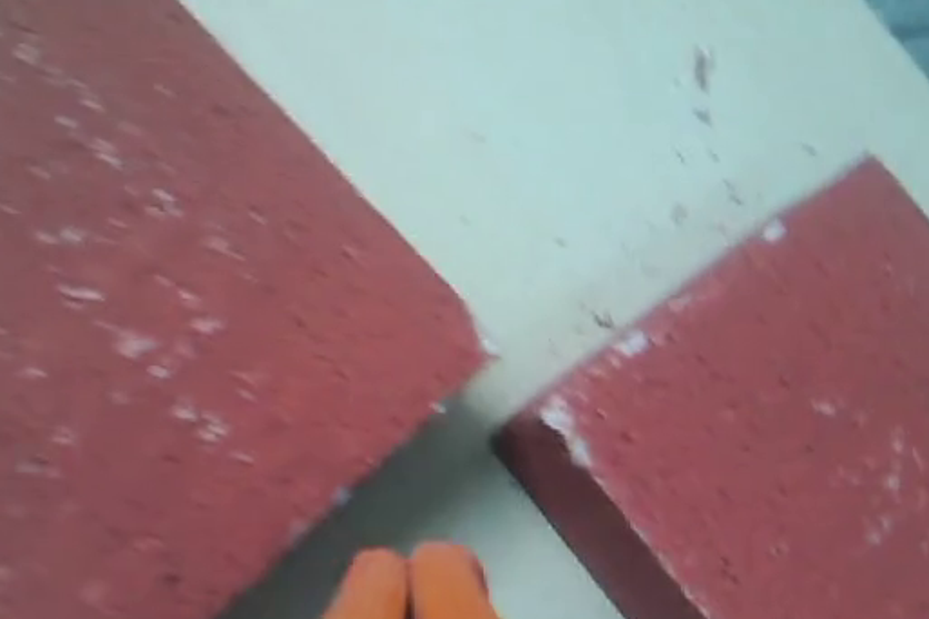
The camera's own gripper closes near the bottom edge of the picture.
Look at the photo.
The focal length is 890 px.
Operator: What lateral correction lines the TCP up with the brick seen at (768,469)? Reply in plain English.
Robot: 8.2 centimeters right to line up with the brick seen at (768,469).
Operator: What is the projected distance from the fingertips to the brick seen at (768,469) along the approach direction? Tell me briefly.
Robot: 8.4 centimeters along the approach axis.
